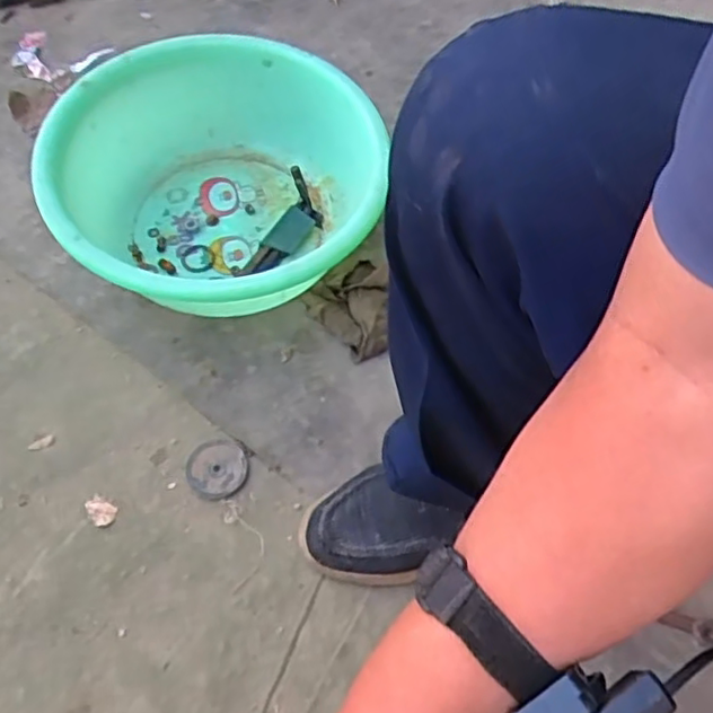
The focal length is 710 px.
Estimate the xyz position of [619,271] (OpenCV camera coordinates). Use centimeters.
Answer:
(10.2, -3.3, 27.6)

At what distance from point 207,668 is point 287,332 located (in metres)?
0.349

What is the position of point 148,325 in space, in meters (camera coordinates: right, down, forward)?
(-0.227, -0.034, 0.778)

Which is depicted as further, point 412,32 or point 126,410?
point 412,32

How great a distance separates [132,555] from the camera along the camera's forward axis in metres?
0.641

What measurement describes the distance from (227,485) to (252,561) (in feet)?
0.245

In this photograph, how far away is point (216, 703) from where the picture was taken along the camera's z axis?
58.9 cm

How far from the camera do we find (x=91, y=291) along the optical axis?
78.3 centimetres

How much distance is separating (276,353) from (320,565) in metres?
0.234

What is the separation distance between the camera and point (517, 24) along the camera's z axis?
11.37 inches

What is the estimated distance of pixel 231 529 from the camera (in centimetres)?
66.0

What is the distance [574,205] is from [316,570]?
46.7 cm

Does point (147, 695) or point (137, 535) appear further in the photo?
point (137, 535)

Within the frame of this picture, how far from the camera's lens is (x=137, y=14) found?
0.992 m

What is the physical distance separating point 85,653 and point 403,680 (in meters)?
0.424

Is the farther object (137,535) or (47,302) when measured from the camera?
(47,302)

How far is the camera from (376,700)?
11.62 inches

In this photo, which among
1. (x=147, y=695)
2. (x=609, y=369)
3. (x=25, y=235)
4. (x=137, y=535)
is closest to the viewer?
(x=609, y=369)

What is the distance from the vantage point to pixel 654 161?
0.264 meters

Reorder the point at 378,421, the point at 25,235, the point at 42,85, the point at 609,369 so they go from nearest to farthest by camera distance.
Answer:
the point at 609,369
the point at 378,421
the point at 25,235
the point at 42,85

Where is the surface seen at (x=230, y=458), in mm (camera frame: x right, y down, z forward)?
(-122, 99, 692)

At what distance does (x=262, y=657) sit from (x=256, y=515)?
124mm

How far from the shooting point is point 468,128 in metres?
0.274
